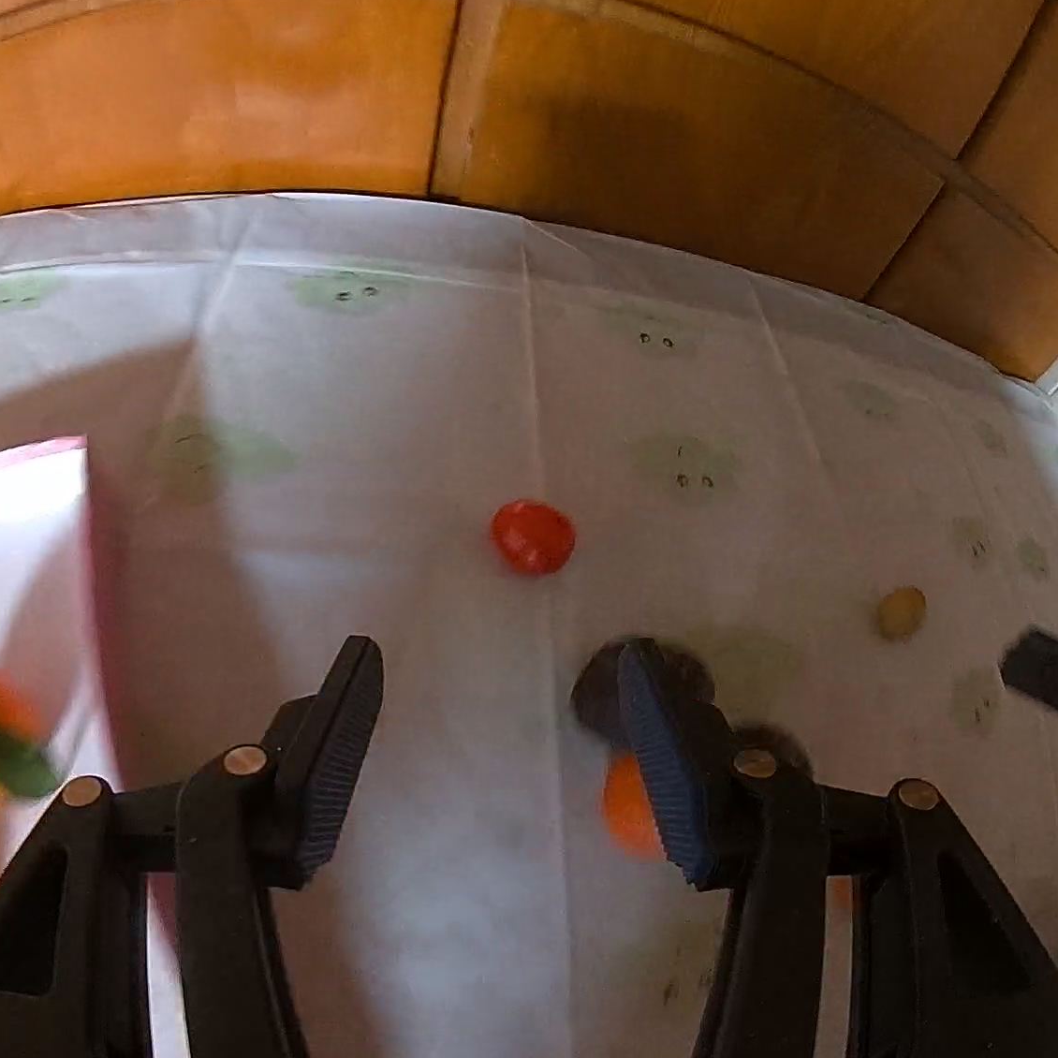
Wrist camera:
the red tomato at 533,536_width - 0.030 m
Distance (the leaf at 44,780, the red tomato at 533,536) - 0.189 m
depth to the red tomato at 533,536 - 0.199 m
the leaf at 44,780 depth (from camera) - 0.122 m
